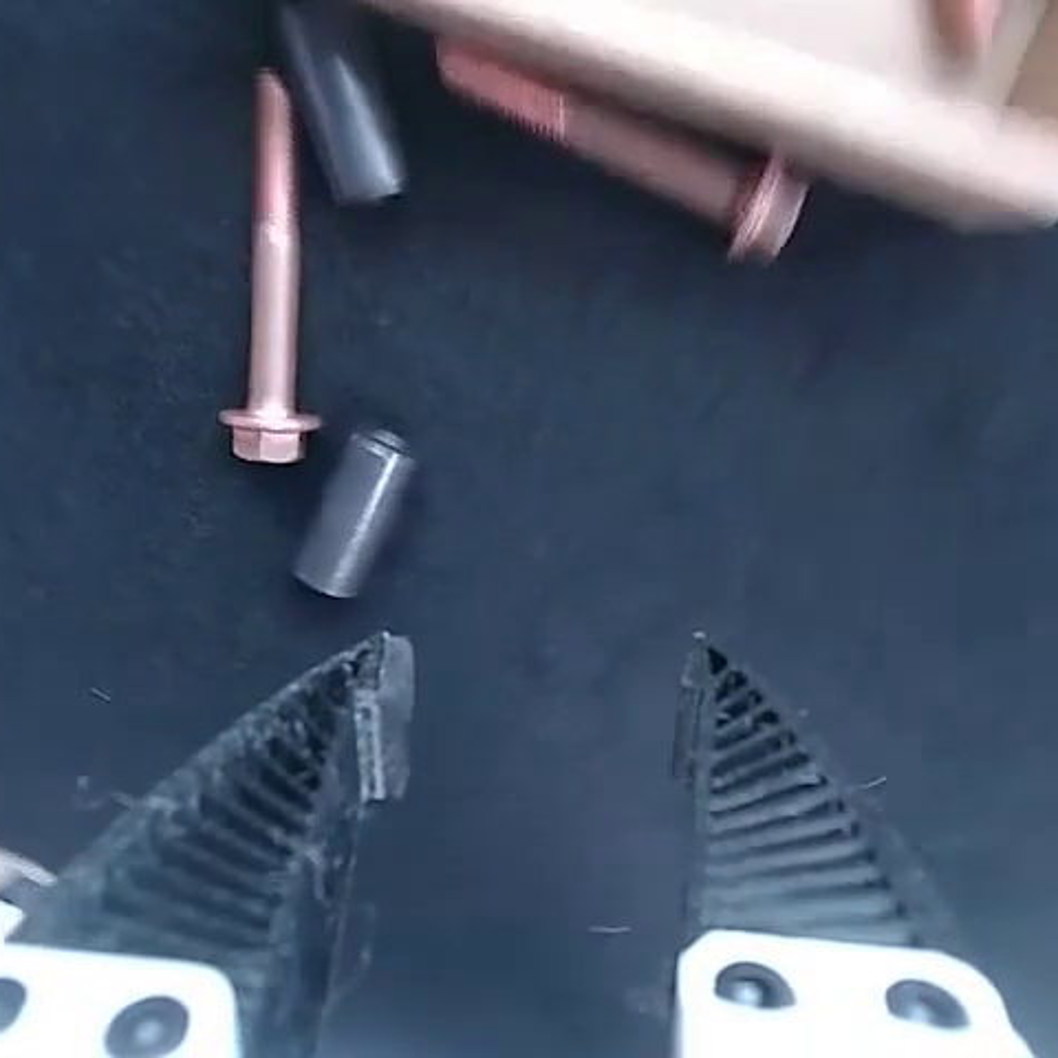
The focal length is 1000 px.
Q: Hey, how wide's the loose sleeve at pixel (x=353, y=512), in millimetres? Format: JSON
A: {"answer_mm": 17}
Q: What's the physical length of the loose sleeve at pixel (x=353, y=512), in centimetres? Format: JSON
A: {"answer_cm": 3.9}
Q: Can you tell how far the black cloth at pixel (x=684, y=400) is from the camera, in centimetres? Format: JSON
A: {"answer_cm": 22.2}
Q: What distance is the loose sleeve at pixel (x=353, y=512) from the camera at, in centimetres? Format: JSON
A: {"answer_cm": 21.8}
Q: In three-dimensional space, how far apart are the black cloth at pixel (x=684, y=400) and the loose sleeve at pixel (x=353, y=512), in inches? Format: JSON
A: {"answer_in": 3.0}
